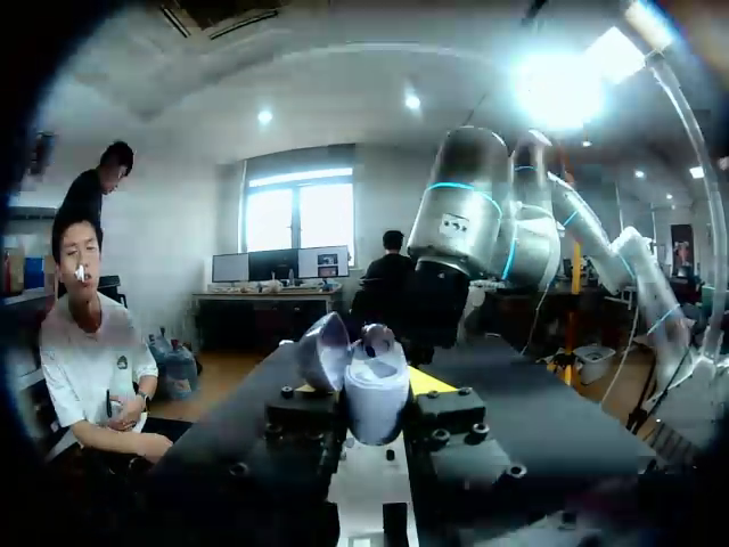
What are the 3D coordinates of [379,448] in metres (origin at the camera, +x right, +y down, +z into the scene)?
(0.006, 0.221, 0.255)

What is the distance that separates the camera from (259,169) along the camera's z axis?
283.7 cm

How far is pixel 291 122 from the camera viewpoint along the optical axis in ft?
6.964

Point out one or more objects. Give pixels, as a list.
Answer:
- ceiling lamp (556, 90)

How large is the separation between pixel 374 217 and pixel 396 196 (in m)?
0.387

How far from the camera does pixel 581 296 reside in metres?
0.741

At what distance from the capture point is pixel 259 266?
2.539 meters

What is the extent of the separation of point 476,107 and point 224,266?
3.433m

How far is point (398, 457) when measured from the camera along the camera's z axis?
23.7 cm

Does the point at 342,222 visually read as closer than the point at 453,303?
No

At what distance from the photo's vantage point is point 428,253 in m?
0.235

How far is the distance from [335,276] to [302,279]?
37.7 cm

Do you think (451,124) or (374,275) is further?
(451,124)

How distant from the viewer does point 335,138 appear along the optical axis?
8.426 ft

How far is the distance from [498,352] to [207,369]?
251.8 centimetres

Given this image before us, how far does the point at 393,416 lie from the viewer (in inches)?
2.94

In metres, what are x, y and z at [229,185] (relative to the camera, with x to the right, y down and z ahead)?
(-2.089, -1.342, 2.794)
